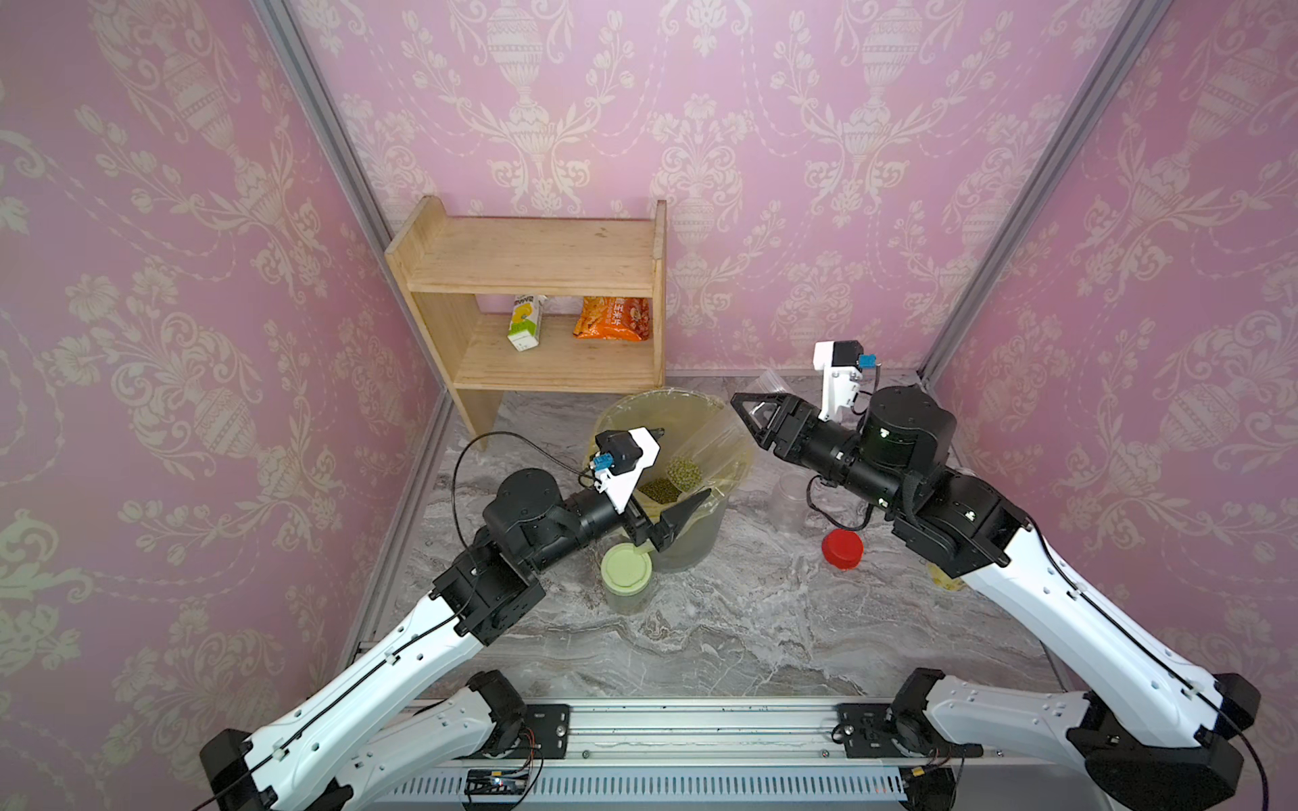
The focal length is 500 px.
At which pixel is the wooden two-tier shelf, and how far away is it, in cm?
(507, 305), 99.0 cm
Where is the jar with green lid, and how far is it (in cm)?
(625, 578), 77.6 cm
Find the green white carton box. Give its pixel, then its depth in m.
(524, 326), 0.950 m
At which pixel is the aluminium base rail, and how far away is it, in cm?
(524, 753), 73.3 cm
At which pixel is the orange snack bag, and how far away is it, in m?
(604, 317), 0.967 m
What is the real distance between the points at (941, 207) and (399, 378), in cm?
112.8
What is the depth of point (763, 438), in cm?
53.8
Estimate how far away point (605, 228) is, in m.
0.86
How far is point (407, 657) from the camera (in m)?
0.44
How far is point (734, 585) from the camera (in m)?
0.90
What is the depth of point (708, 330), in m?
1.15
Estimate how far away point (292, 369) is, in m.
0.76
